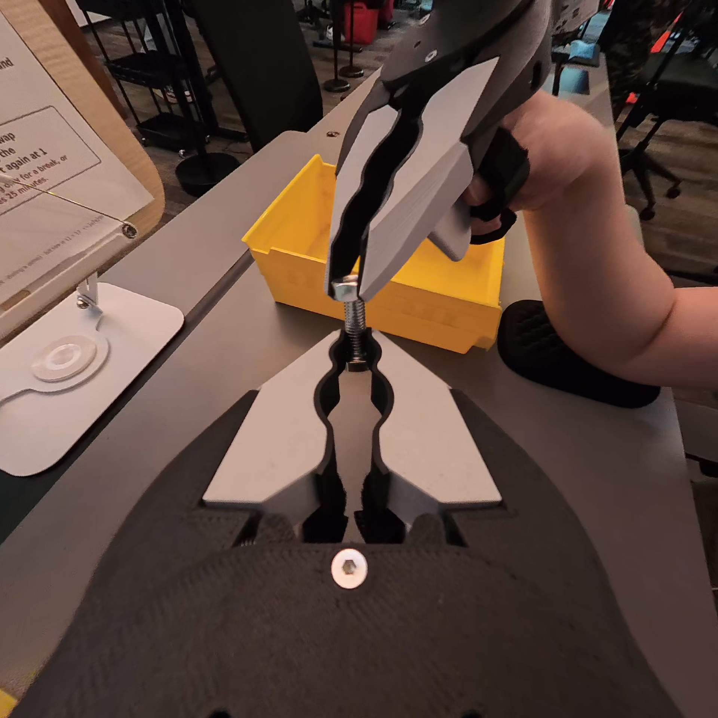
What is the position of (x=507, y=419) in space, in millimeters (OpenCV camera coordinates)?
(165, 67, 336)

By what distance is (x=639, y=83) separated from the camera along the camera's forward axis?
4.932 ft

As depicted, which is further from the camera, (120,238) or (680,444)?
(680,444)

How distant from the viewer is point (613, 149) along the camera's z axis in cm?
20.9

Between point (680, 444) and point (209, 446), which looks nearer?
point (209, 446)

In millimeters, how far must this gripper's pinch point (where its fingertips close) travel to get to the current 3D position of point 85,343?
377

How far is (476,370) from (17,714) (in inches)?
15.04

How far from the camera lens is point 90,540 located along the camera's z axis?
0.259 metres

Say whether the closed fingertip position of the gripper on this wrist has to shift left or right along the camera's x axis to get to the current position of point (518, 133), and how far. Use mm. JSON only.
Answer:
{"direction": "right", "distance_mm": 84}

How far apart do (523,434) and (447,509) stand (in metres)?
0.314

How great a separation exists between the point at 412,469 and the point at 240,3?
1096 mm

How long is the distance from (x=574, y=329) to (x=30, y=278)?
0.485 meters

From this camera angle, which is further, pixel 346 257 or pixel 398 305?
pixel 398 305

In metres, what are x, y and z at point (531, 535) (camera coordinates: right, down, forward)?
(0.033, 0.034, 0.058)

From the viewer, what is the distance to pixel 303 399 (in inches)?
3.61

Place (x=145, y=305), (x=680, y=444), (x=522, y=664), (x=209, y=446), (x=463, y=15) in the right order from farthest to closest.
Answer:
(x=145, y=305), (x=680, y=444), (x=463, y=15), (x=209, y=446), (x=522, y=664)

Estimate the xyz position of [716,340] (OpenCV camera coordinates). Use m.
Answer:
(0.315, -0.017, 0.266)

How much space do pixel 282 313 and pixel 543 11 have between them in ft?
1.140

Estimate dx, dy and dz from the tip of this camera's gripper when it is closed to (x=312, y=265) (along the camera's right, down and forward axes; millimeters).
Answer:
(-49, -85, 167)

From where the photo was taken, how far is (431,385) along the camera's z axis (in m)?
0.097

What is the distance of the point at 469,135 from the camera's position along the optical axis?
10.6 cm

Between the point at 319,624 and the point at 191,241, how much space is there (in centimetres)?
55.5

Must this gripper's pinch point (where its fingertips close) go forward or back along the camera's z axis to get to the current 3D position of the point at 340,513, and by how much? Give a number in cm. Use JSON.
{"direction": "forward", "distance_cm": 12.5}

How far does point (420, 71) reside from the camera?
13.8 centimetres

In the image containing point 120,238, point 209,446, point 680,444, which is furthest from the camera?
point 680,444

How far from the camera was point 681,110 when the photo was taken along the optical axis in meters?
1.515

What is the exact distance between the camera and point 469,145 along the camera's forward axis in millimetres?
109
